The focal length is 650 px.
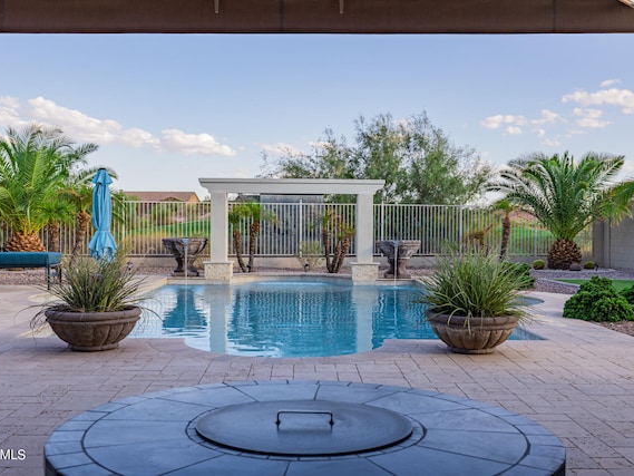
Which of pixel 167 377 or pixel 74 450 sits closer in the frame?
pixel 74 450

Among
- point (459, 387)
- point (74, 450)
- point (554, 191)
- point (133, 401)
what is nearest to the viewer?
point (74, 450)

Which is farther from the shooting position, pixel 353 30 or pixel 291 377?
pixel 291 377

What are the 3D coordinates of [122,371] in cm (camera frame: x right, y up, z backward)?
(-166, -114, -551)

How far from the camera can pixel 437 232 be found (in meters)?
20.9

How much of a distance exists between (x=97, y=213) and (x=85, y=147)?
683 centimetres

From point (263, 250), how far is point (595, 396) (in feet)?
52.2

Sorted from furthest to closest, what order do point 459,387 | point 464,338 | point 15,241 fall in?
point 15,241 > point 464,338 > point 459,387

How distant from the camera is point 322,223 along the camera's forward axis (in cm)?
1910

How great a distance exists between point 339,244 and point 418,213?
13.8 ft

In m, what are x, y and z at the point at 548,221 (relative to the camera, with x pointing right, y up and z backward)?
(7.12, 0.51, -20.16)

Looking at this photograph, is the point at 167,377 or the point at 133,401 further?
the point at 167,377

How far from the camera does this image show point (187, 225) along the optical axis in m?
20.6

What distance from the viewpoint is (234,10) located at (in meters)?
4.00

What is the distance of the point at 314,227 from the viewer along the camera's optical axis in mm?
20268

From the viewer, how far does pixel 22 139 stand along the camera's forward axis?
17.1 metres

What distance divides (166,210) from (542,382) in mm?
16562

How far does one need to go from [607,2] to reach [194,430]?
3.38 meters

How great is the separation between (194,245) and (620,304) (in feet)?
34.5

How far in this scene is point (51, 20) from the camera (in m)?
3.92

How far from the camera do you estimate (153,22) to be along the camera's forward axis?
12.8 ft

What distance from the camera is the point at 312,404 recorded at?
3.14 m

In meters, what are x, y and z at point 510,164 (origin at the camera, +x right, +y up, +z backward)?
(6.07, 2.30, -20.51)
